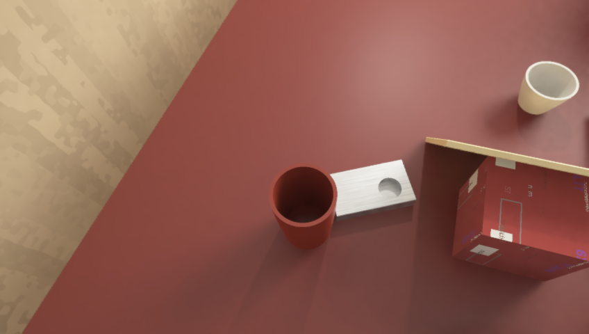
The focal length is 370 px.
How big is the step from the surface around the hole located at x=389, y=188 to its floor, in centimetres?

About 0.8 centimeters.

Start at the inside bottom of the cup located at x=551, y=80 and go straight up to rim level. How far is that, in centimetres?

About 2.7 centimeters.

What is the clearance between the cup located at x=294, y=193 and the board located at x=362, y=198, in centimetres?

About 0.4 centimeters.

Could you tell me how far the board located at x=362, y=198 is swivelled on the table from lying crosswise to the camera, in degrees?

About 11 degrees.

